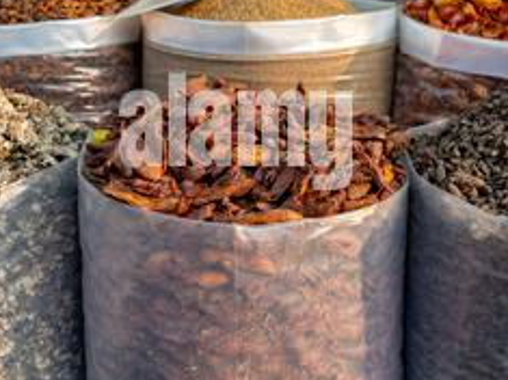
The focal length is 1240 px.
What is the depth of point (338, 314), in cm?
112.4
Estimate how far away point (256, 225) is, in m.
1.092
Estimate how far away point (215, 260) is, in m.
1.092
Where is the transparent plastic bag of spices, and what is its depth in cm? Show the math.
Location: (249, 320)
Edge pixels: (85, 294), (400, 342)
Size in the image = √((400 - 85)² + (342 - 294)²) = 319 px
Physical size ≈ 29.0 cm
Depth = focal length × physical size / size in the image = 1240 × 29.0 / 319 = 112.7 cm
